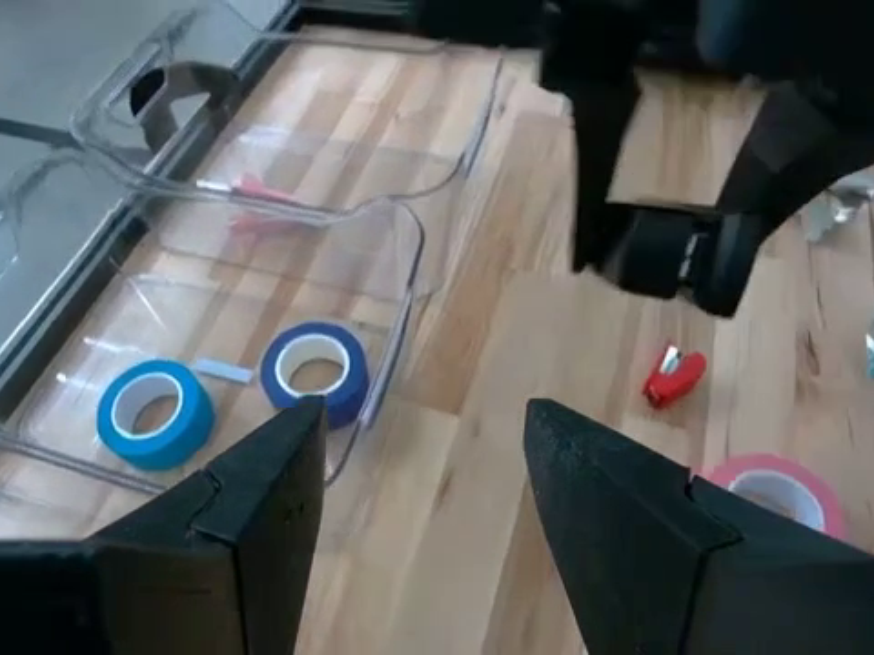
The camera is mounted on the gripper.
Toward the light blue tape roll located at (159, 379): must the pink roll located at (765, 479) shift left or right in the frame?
left

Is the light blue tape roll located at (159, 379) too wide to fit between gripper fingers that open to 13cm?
no

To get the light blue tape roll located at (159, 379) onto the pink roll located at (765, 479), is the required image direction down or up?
down

